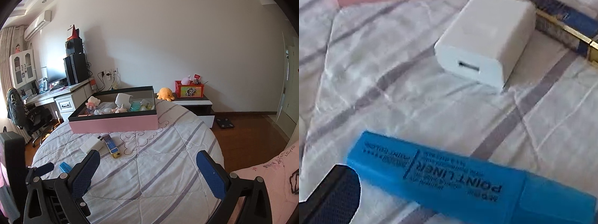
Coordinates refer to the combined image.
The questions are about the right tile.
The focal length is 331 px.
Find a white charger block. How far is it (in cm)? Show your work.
Position in the image: (486, 39)
Edge pixels: (452, 18), (522, 54)
Size in the image = √((522 − 452)² + (54 − 18)²) = 79 px
True size ≈ 4.3 cm
Distance = focal length × true size / size in the image = 331 × 4.3 / 79 = 18.0 cm
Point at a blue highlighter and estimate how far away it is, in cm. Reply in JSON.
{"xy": [472, 189], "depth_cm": 11.5}
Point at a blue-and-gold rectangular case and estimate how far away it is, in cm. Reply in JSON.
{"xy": [577, 28], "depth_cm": 18.5}
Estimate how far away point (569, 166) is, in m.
0.134
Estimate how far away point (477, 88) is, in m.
0.170
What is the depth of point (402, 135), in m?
0.147
